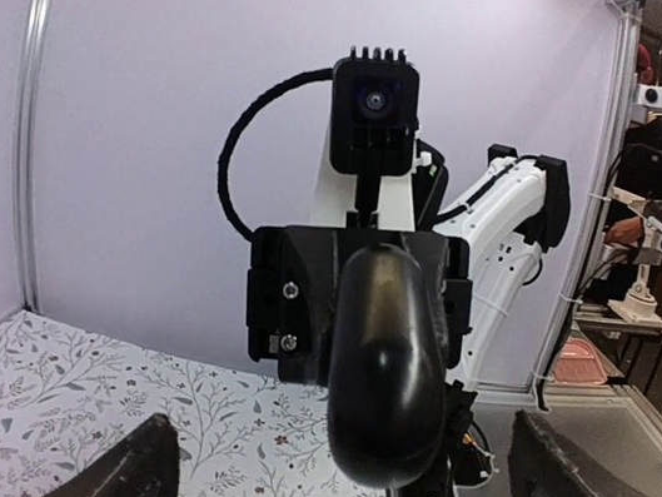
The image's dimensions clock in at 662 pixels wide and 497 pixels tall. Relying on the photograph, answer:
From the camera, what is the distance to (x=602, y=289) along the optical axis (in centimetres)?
115.2

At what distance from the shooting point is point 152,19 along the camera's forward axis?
23.31 inches

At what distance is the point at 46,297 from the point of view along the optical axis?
0.755 metres

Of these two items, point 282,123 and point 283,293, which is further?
point 282,123

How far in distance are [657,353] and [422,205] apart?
1.949m

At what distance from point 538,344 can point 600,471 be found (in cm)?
72.9

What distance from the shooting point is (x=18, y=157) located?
25.49 inches

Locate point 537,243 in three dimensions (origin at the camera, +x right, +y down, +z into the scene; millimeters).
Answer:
(236, -4, 450)

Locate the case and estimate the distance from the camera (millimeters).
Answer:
[383,362], 79 millimeters

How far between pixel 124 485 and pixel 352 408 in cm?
4.8

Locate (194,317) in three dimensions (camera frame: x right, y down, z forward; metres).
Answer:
(-0.243, 0.124, 0.731)

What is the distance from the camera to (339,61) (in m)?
0.158

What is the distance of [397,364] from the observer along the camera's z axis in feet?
0.257

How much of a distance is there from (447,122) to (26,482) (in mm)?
746

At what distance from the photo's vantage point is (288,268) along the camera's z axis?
165mm

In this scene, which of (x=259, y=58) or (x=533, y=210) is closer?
(x=533, y=210)

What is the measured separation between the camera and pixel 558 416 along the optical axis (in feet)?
2.135

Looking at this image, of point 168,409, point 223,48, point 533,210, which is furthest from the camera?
point 223,48
